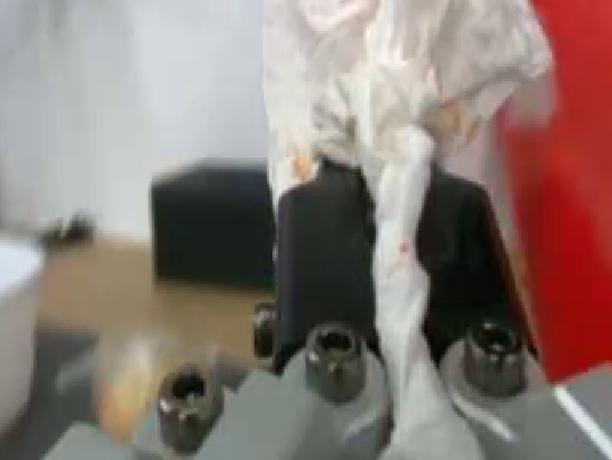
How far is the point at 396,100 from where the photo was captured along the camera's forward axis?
0.117 meters

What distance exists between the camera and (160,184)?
888mm

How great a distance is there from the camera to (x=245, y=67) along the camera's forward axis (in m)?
0.947

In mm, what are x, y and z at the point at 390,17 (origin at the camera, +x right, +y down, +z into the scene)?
(14, -26, 119)

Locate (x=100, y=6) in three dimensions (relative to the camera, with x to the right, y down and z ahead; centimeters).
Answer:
(-30.0, -24.5, 105.1)

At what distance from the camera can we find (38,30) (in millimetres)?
1117

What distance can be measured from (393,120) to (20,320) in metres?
0.486

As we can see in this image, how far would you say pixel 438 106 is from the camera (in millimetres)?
120

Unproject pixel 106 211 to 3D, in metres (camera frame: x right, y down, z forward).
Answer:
(-0.304, -0.021, 1.112)

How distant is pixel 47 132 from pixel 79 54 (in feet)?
0.400

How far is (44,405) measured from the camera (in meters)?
0.583

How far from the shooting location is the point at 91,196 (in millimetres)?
1122

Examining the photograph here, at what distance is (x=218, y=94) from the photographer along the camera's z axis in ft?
3.222

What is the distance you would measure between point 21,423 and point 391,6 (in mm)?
514

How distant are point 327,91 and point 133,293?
78.5cm

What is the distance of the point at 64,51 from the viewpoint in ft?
3.604
